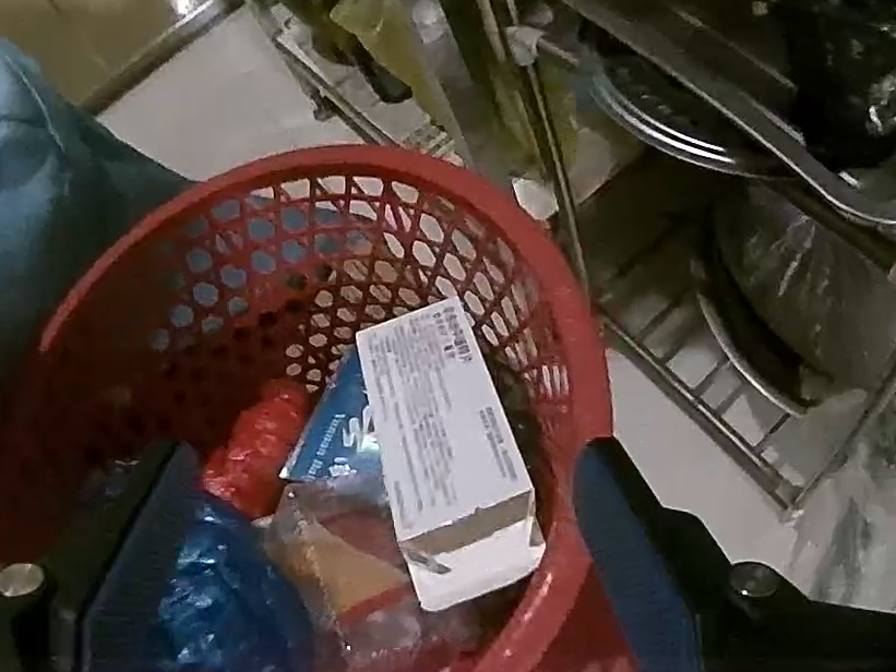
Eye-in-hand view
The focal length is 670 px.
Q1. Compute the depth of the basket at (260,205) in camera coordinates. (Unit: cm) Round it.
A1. 29 cm.

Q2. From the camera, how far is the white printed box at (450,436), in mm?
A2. 219 mm.

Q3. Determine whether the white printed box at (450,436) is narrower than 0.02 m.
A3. No.

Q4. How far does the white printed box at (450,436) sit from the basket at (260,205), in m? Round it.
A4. 0.13 m.

